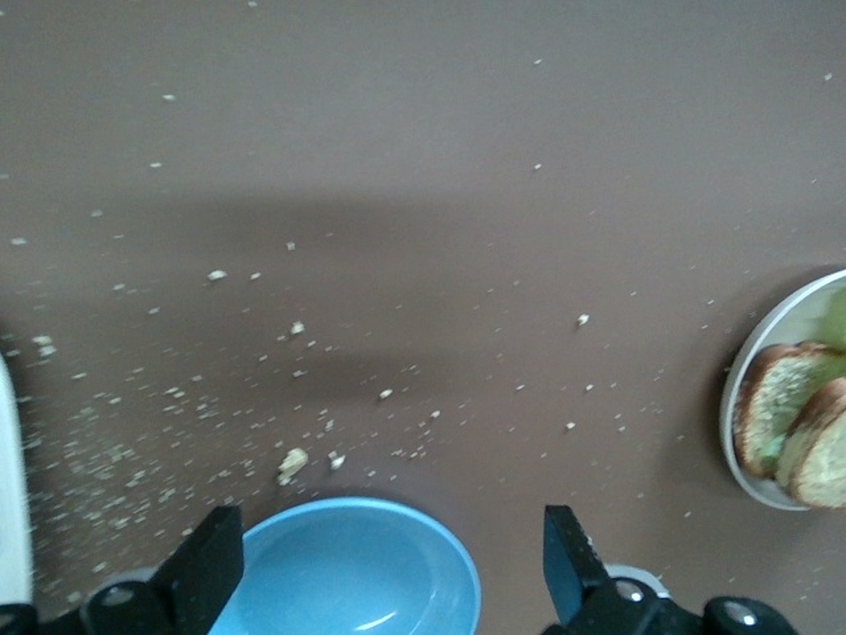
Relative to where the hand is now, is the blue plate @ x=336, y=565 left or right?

left

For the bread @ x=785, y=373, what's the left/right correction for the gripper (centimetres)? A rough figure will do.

right 27

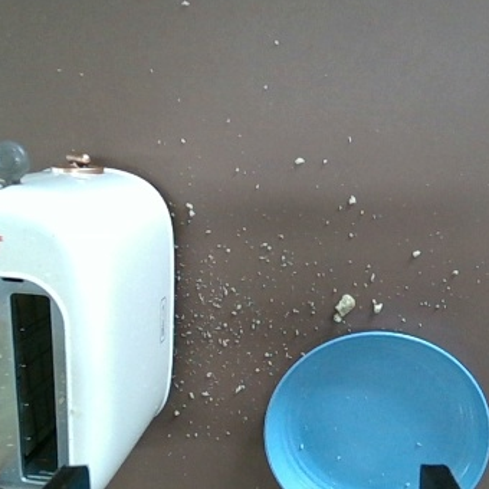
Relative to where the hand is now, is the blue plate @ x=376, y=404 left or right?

right

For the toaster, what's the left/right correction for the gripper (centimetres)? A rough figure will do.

left 12

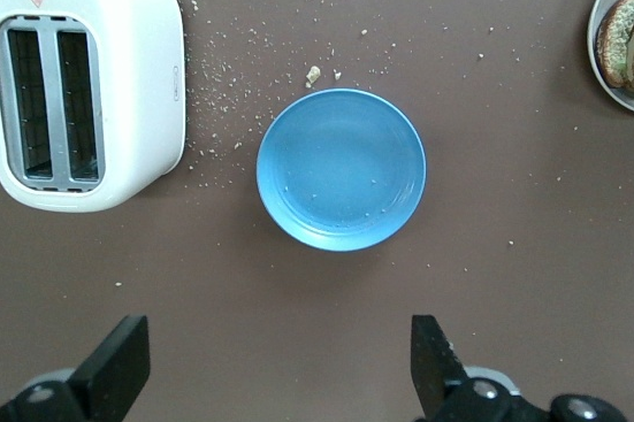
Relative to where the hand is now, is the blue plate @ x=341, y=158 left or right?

right

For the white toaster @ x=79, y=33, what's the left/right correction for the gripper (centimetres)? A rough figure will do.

left 18

